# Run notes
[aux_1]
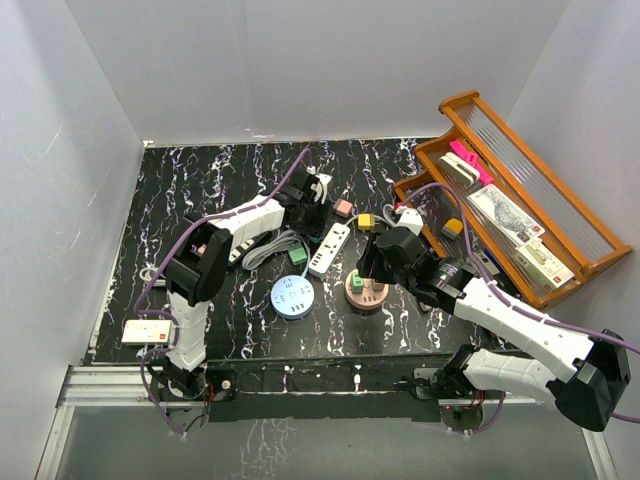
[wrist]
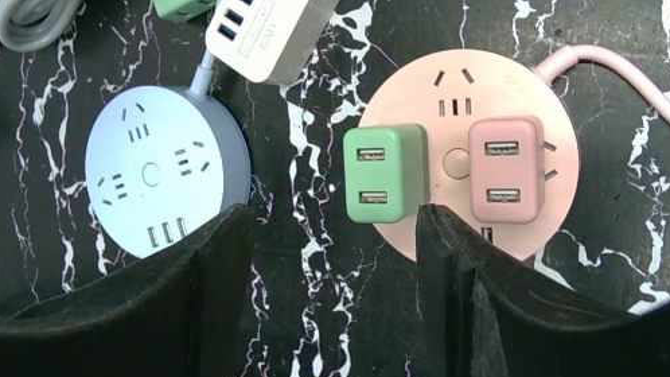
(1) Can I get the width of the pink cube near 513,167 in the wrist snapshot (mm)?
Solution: 27
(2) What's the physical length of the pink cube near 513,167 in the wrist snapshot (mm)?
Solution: 39
